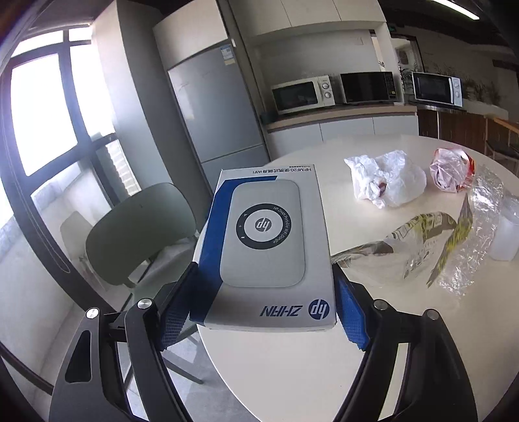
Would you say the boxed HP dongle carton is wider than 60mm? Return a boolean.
true

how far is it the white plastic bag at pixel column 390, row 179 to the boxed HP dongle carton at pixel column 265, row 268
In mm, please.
roughly 246mm

